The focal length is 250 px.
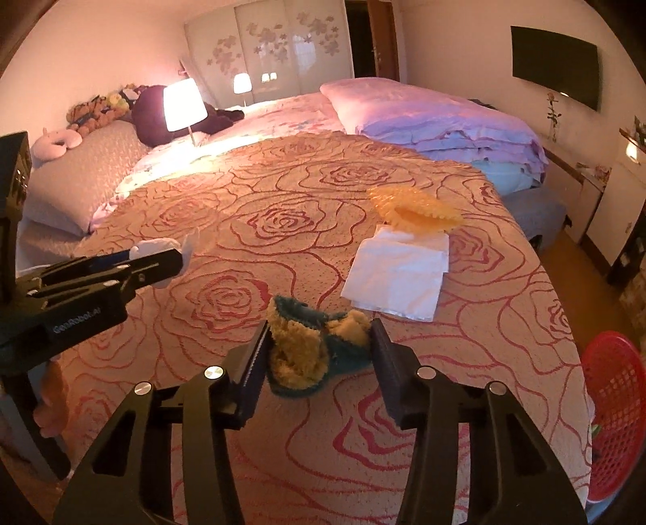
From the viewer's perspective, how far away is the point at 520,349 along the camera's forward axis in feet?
0.378

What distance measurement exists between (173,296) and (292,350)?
0.135 meters

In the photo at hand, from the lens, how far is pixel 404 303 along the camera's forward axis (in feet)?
0.462

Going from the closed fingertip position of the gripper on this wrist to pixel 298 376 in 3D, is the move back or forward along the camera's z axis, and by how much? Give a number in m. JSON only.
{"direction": "back", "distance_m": 0.035}

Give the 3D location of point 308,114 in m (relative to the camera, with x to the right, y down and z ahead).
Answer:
(-0.067, -0.808, 1.151)

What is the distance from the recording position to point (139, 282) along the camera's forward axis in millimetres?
114

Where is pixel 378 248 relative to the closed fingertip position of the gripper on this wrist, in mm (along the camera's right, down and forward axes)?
(38, -48, 34)

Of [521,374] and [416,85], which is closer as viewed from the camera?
[521,374]

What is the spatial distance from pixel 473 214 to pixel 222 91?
12.589ft

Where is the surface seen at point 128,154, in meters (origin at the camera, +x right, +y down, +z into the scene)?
(-1.050, -0.605, 0.947)

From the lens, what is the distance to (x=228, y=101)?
2.858 meters

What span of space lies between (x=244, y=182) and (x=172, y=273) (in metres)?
0.196

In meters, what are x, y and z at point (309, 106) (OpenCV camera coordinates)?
(-0.076, -1.028, 1.371)

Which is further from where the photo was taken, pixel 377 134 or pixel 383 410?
pixel 377 134

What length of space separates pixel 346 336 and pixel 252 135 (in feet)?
3.781

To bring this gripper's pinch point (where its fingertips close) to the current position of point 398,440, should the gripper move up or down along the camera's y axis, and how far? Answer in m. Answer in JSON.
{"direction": "down", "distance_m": 0.051}

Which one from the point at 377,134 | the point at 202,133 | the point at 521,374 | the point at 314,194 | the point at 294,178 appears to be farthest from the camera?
the point at 202,133

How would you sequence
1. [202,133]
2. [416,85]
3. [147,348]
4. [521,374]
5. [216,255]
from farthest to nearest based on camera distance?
[416,85] → [202,133] → [216,255] → [147,348] → [521,374]

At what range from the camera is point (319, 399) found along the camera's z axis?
119 millimetres

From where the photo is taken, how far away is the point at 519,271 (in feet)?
0.513

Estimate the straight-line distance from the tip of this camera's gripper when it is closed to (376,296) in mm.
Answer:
43

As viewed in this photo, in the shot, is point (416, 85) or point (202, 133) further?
point (416, 85)

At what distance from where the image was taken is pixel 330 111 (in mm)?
1149

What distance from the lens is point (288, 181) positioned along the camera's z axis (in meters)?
0.287

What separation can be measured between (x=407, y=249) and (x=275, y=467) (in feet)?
0.490

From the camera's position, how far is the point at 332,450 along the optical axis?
98 millimetres

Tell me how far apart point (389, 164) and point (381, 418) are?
0.955ft
